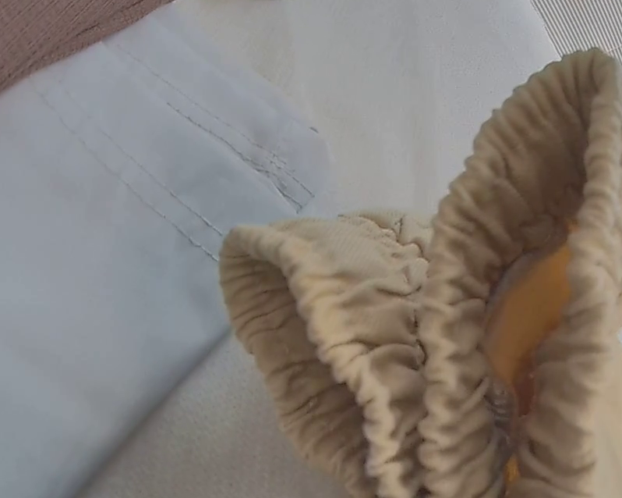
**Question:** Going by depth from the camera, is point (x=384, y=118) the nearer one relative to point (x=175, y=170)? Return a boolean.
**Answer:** False

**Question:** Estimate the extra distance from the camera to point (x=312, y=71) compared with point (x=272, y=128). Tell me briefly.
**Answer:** Close to 3.5 cm.

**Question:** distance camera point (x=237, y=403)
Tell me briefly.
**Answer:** Depth: 11.0 cm.

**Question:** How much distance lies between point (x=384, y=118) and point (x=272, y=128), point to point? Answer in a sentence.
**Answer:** The distance is about 7.9 cm.

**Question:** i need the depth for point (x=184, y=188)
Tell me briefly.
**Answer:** Close to 10.9 cm.

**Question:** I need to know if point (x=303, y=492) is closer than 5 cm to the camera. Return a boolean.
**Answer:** False

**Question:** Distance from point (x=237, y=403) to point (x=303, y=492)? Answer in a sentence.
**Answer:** I get 3.2 cm.

